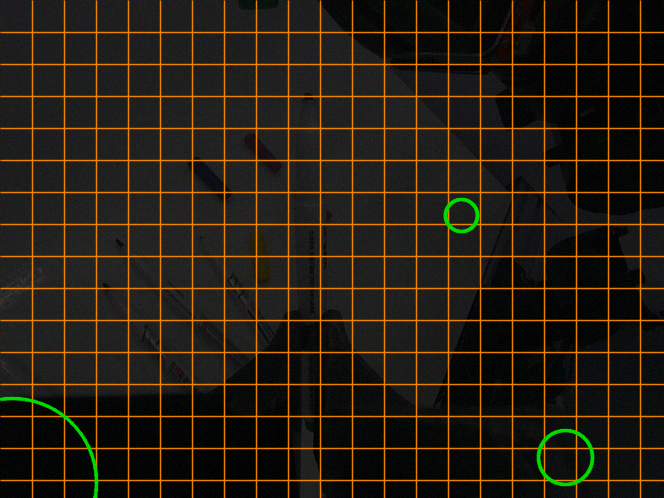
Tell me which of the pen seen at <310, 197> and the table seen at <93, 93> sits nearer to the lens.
the pen

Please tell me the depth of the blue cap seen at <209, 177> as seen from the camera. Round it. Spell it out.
thirteen inches

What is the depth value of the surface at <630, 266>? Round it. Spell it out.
thirteen inches

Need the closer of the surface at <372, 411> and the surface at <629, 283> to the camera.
the surface at <372, 411>

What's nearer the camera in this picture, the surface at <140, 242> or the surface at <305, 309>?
the surface at <305, 309>

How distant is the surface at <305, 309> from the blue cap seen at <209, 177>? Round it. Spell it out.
nine inches

